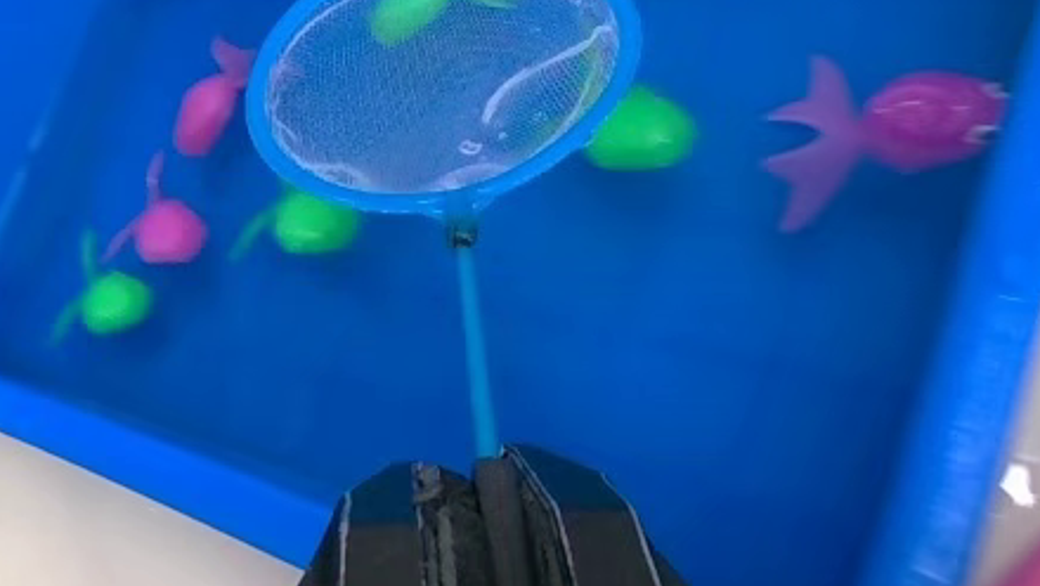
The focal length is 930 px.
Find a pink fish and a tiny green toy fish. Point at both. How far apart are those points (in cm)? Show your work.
Pink fish: at (204, 116), depth ≈ 26.5 cm
Tiny green toy fish: at (646, 135), depth ≈ 18.7 cm
Difference in the image plane ≈ 11.3 cm
Depth difference = 26.5 - 18.7 = 7.8 cm
Straight-line distance = √(difference in the image plane² + depth difference²) = √(11.3² + 7.8²) = 13.7 cm
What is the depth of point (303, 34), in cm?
18.7
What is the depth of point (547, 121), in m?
0.171
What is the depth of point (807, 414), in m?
0.169
